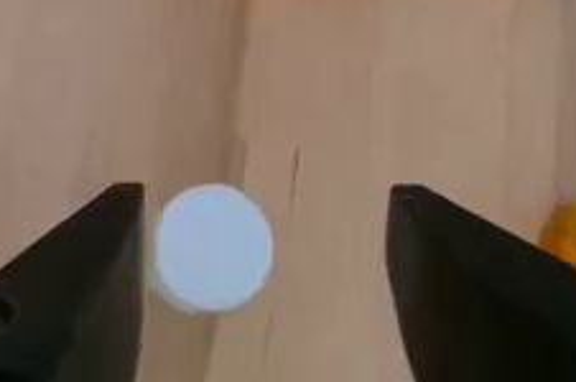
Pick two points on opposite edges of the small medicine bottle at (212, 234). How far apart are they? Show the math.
Real size ~ 2.7 cm
Edges: (212, 184), (212, 311)
Size in the image = 311 - 184 = 127 px
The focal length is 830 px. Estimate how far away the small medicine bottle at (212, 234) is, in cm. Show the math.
Depth = focal length * real size / size in the image = 830 * 2.7 / 127 = 17.6 cm
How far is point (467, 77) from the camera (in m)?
0.275
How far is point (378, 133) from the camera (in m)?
0.261
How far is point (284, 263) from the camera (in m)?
0.243
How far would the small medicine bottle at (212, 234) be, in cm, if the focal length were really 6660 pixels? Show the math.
Depth = focal length * real size / size in the image = 6660 * 2.7 / 127 = 141.6 cm
